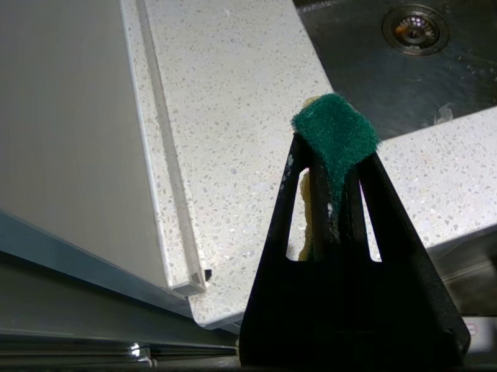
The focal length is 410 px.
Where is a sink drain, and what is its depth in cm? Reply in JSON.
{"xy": [414, 23], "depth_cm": 72.3}
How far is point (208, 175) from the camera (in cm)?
34.3
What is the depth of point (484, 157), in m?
0.340
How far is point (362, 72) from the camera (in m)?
0.674
